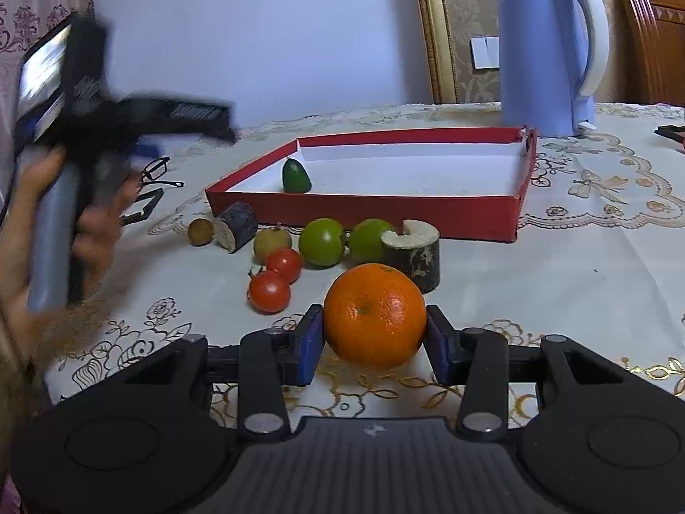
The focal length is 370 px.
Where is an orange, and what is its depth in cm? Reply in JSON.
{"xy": [373, 309], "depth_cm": 11.9}
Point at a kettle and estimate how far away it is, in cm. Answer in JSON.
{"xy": [553, 62], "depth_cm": 41.9}
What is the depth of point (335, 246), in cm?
25.6
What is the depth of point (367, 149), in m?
0.472
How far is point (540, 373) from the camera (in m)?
0.083
